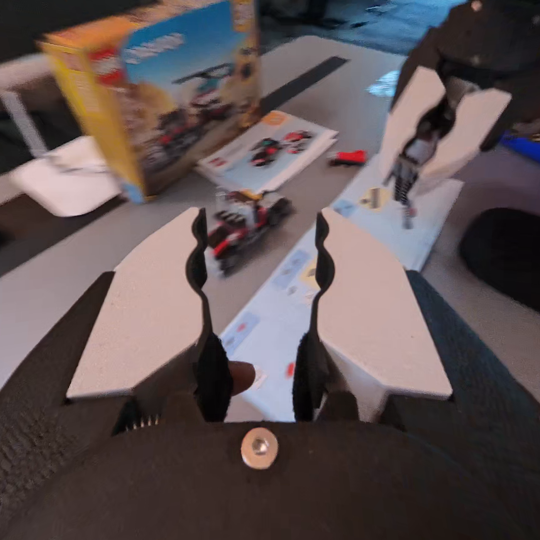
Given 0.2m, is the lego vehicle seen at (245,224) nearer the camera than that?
nope
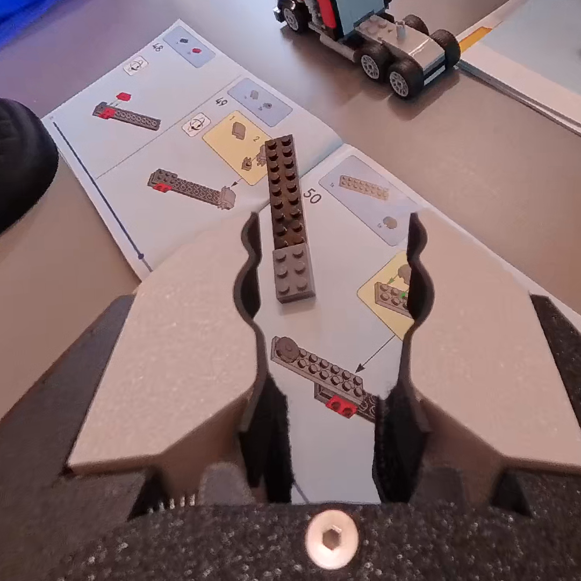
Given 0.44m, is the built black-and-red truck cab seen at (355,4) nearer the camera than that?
yep
